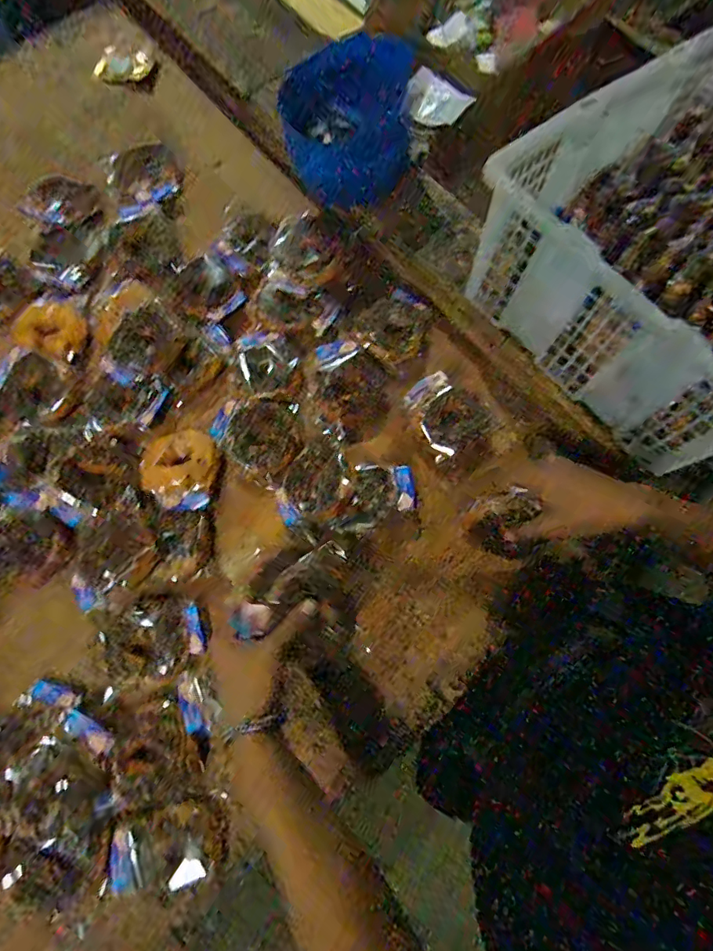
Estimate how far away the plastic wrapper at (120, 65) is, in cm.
79.2
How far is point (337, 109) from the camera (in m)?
0.579
